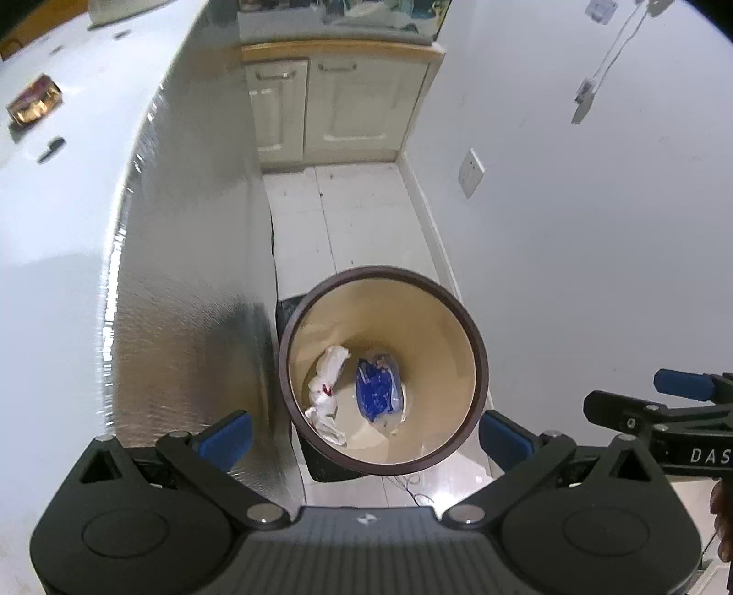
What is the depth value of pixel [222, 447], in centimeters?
10.8

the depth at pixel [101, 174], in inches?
5.4

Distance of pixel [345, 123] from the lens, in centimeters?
92.3

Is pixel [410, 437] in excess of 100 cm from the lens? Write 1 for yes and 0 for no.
0

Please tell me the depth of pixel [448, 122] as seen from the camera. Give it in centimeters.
77.8

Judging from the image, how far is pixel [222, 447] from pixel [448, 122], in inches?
37.3

